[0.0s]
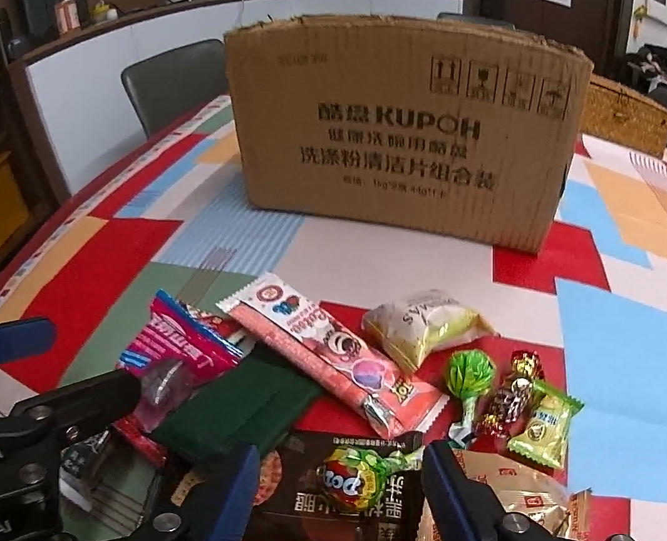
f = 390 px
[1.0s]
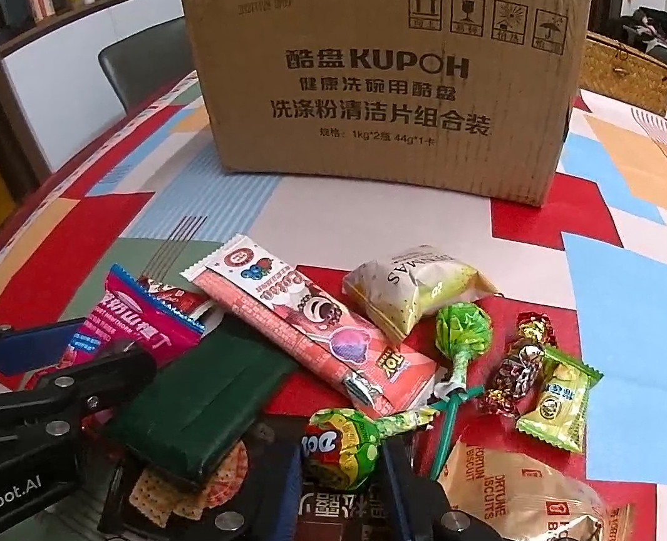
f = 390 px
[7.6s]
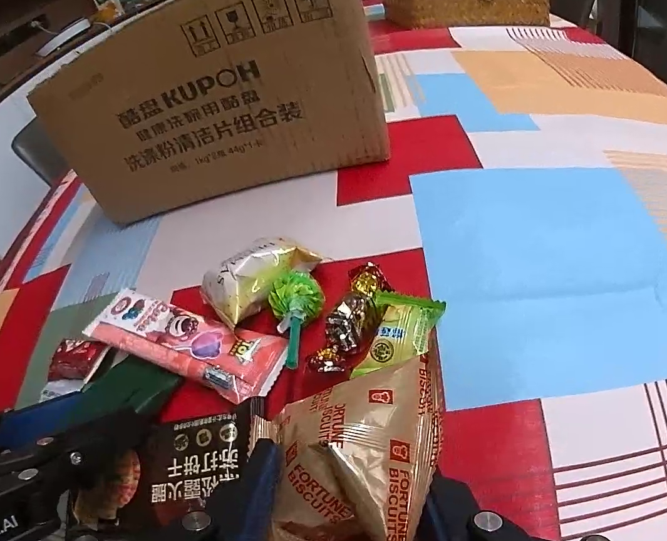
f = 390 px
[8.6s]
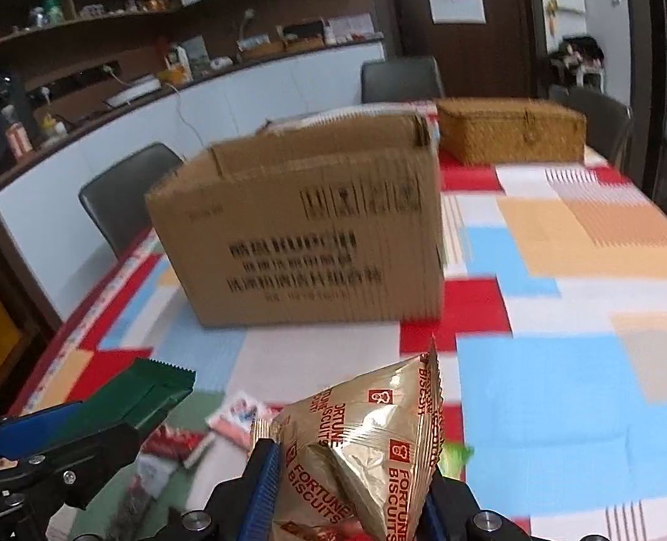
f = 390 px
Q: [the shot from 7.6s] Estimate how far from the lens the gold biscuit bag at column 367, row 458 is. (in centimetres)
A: That's 7.7 centimeters.
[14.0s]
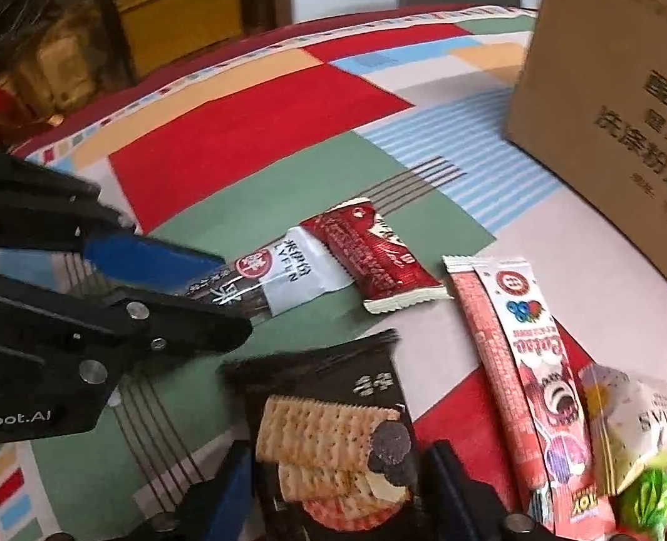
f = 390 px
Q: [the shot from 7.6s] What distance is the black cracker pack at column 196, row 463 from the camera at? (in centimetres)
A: The black cracker pack at column 196, row 463 sits about 13.1 centimeters away.
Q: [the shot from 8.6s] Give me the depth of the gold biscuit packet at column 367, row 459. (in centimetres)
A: I'd estimate 7.8 centimeters.
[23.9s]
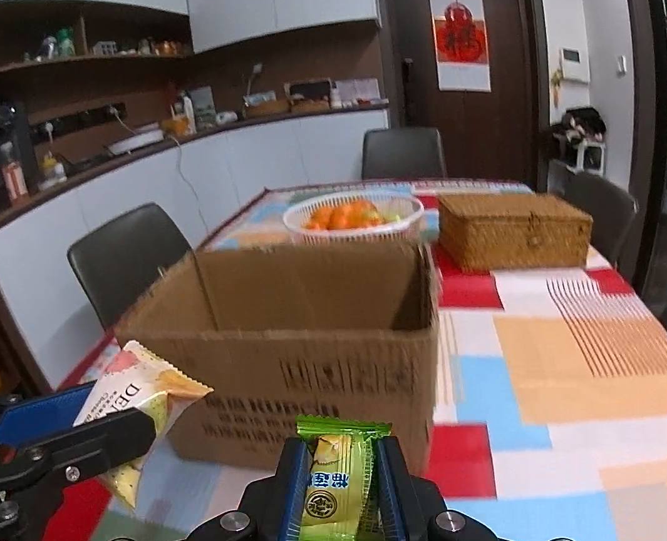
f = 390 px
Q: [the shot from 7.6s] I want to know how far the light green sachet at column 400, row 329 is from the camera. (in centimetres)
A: Approximately 15.2 centimeters.
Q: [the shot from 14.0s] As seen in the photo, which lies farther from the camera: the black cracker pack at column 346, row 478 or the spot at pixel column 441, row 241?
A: Looks like the spot at pixel column 441, row 241.
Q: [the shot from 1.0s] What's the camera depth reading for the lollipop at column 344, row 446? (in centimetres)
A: Around 9.7 centimeters.
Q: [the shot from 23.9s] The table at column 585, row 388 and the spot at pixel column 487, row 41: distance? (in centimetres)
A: I'd say 239.7 centimeters.
